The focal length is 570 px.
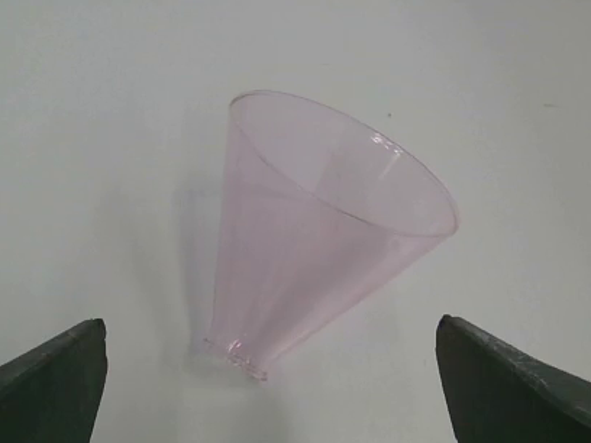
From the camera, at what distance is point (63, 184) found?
32.4 cm

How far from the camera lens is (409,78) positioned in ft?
1.295

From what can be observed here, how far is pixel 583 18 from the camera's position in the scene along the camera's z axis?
449mm

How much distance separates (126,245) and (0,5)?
28.9 cm

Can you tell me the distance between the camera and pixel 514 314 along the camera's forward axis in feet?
0.874

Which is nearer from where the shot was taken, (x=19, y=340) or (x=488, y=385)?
(x=488, y=385)

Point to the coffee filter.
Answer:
(310, 225)

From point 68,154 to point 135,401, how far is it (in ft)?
0.569

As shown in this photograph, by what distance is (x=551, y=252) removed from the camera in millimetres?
292

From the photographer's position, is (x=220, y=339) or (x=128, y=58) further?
(x=128, y=58)

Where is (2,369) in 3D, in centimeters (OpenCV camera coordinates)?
(-5.6, 2.8, 10.4)

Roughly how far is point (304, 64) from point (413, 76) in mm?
75

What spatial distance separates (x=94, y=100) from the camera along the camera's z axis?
0.377 meters

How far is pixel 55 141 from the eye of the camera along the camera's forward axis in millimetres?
349

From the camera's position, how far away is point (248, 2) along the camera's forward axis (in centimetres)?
46.2

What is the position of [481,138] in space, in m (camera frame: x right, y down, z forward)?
(0.114, -0.050, 0.354)

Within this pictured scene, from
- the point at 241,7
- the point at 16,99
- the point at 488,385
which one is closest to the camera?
the point at 488,385

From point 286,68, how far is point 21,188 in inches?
7.55
